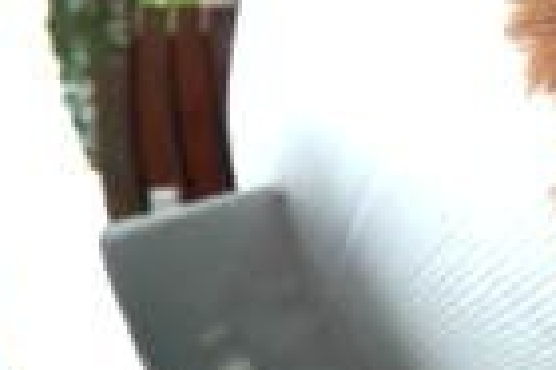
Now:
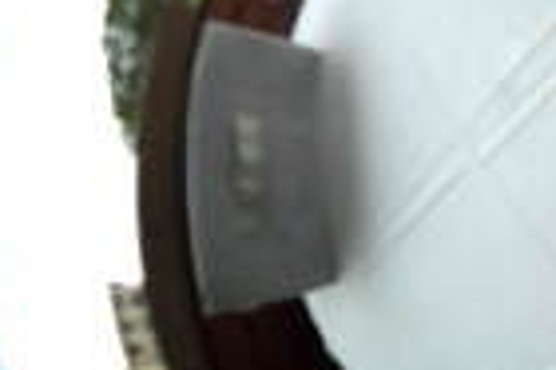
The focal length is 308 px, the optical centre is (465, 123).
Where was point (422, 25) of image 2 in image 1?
[554, 258]
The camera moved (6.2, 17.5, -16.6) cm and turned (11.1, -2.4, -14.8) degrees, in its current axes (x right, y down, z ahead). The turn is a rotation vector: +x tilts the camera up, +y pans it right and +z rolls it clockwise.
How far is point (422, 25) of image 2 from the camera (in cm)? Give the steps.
Match in image 1: (554, 258)
Lens distortion: too large to triangulate
Depth by eye ~ 27.1 cm
